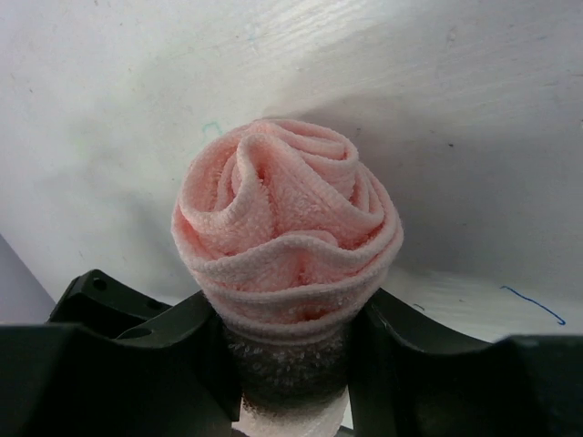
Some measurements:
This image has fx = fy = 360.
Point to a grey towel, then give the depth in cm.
grey towel not visible
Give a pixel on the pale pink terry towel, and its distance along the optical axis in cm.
[286, 228], 10 centimeters
